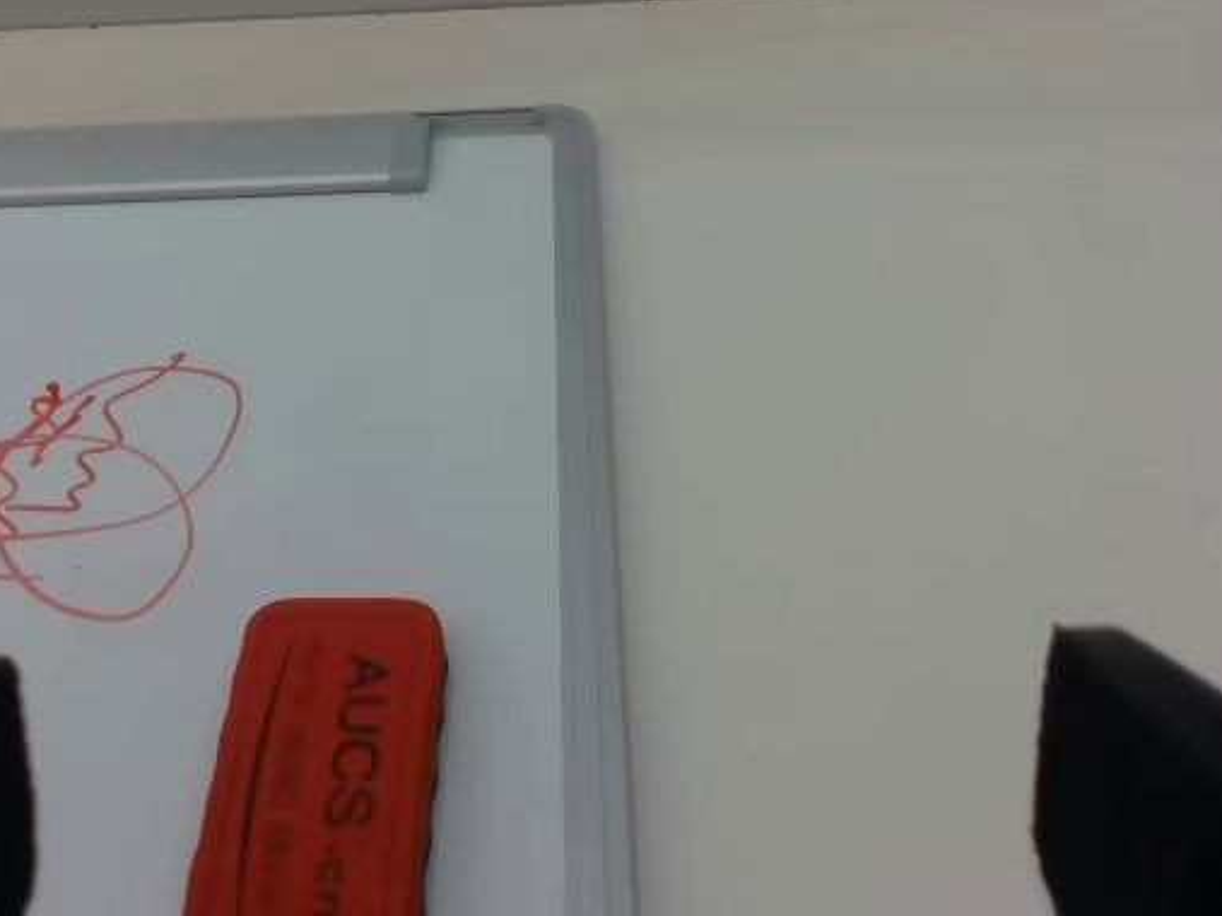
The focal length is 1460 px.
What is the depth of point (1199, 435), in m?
0.470
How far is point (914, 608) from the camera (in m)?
0.433
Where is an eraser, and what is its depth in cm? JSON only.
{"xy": [316, 758], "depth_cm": 38.7}
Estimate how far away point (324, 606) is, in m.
0.423
